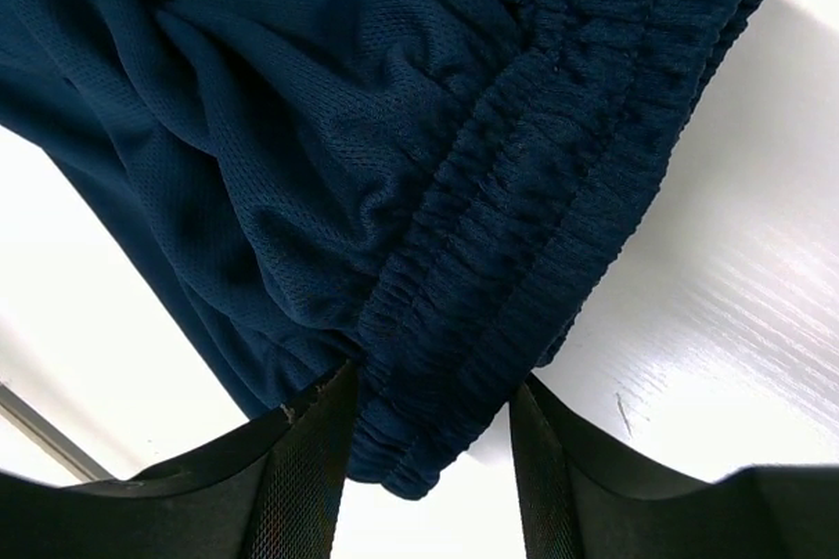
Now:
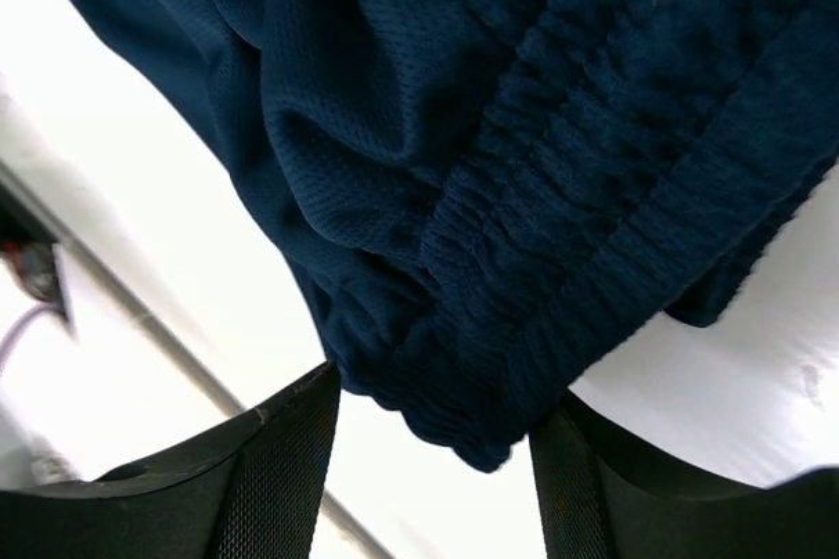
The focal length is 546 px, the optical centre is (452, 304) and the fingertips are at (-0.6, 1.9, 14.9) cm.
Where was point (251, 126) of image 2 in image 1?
[184, 207]
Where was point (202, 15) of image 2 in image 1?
[120, 99]
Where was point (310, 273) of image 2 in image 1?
[242, 330]
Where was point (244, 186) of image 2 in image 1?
[178, 255]
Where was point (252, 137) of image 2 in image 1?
[185, 217]
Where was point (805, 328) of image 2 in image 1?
[612, 364]
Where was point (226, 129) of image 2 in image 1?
[157, 207]
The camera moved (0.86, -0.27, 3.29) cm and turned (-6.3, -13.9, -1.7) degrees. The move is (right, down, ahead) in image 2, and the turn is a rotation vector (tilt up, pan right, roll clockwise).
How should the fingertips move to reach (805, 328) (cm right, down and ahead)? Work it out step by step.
In image 1: (612, 364)
Lens distortion: small, but there's too little parallax to triangulate reliably
Depth by eye ≈ 13.8 cm
Right of the camera = (x - centre x) · depth / focal length = (805 - 452) · 13.8 / 546 = 8.9 cm
Down from the camera = (y - centre y) · depth / focal length = (328 - 304) · 13.8 / 546 = 0.6 cm
From the fingertips = (right, down, depth) - fingertips = (8.9, 0.6, 13.8) - (-0.6, 1.9, 14.9) = (9.5, -1.3, -1.1) cm
If I closed now, would that point be between the fingertips? no
